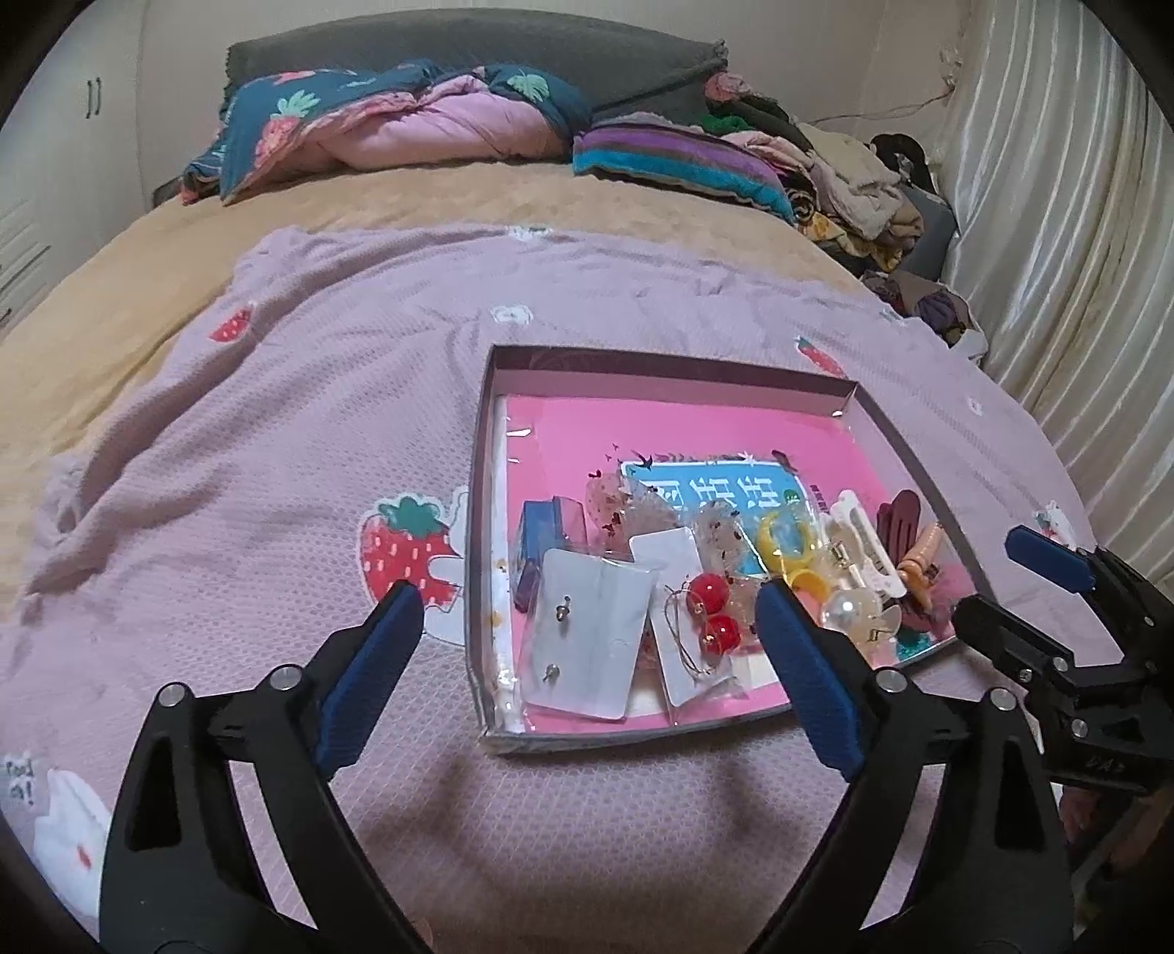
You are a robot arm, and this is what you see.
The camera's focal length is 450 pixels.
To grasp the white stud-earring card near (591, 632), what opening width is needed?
approx. 4.2 cm

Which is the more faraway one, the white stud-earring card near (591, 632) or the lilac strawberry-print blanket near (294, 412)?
the lilac strawberry-print blanket

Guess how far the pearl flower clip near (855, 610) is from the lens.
approx. 18.2 cm

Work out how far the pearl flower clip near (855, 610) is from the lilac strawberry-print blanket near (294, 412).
approx. 33.5 cm

